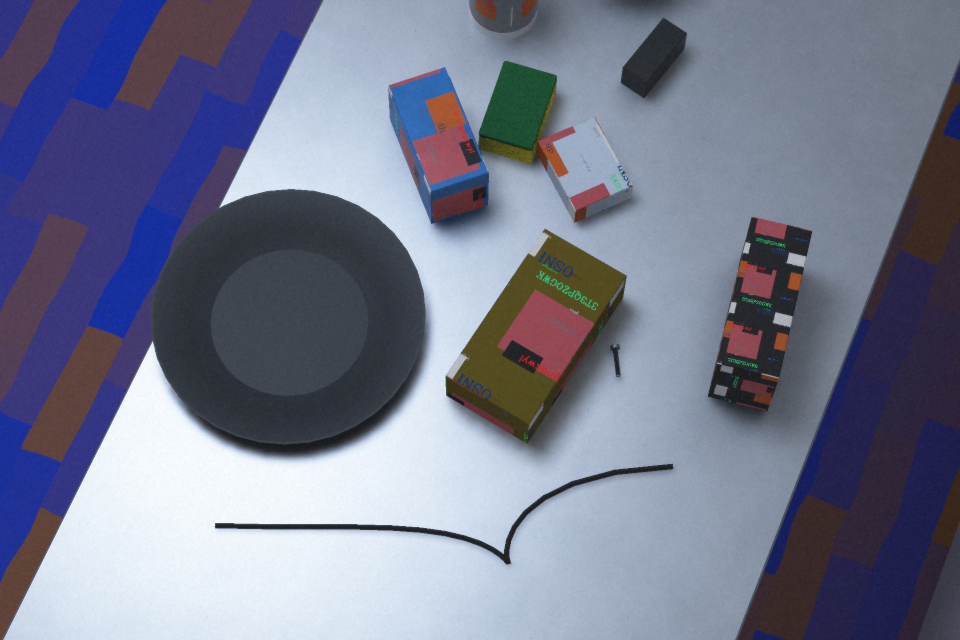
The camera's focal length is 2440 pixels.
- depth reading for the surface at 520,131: 2.40 meters
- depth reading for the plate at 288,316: 2.36 meters
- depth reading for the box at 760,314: 2.27 meters
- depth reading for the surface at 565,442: 2.32 meters
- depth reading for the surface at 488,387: 2.28 meters
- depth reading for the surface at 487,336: 2.30 meters
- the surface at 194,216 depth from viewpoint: 3.15 meters
